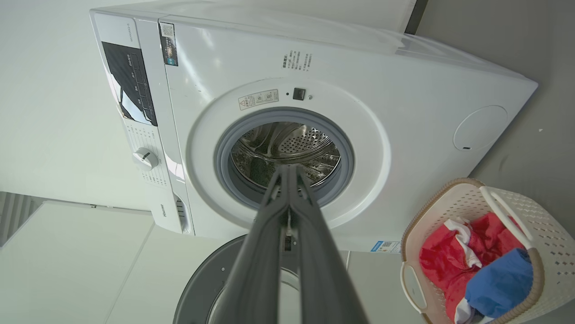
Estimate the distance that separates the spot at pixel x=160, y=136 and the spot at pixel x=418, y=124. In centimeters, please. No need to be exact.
About 55 cm apart.
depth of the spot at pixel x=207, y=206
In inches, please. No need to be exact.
The depth is 24 in.
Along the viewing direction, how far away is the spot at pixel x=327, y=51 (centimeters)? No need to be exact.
It's 37 cm away.
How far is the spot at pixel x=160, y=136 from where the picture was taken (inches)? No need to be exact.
Somewhere near 19 in.
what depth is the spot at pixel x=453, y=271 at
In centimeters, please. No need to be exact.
Close to 48 cm.
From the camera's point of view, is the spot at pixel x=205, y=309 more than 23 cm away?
Yes.
